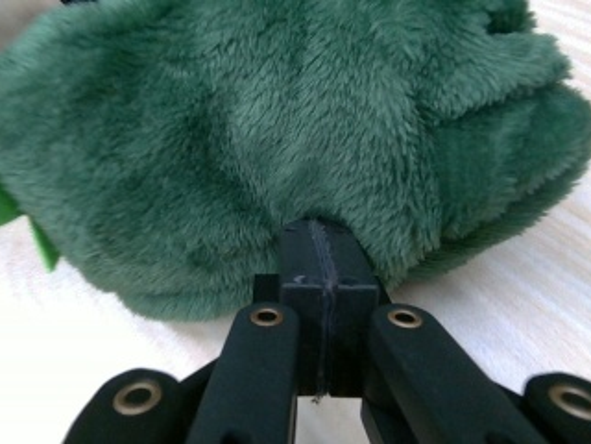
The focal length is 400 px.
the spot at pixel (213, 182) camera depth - 10 cm
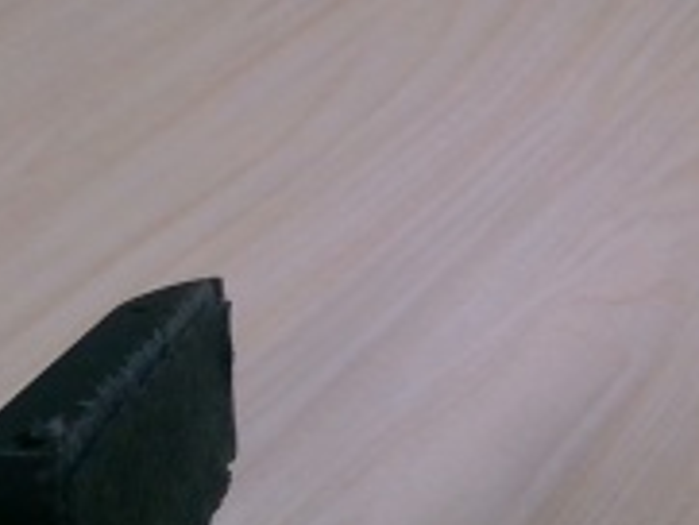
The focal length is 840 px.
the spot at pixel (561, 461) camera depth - 22 cm
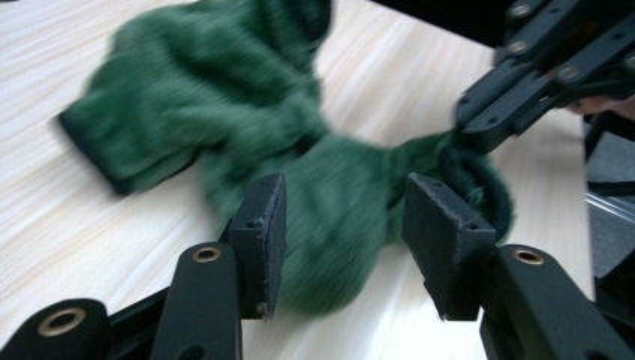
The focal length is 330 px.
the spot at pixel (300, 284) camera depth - 13 cm
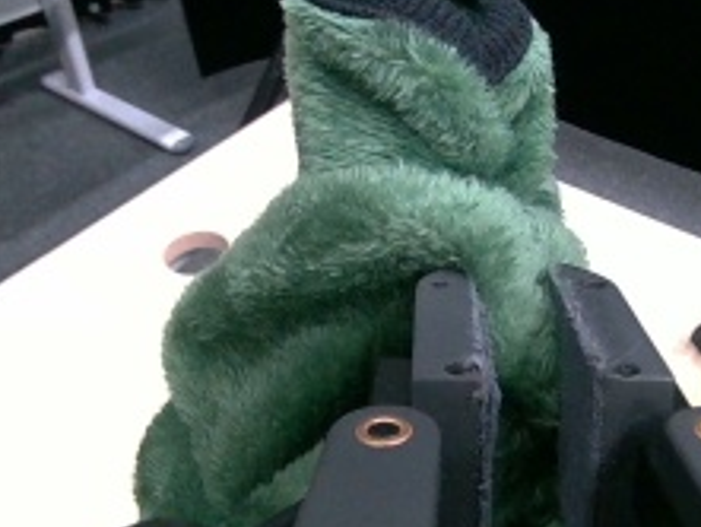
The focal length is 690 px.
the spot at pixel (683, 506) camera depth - 6 cm
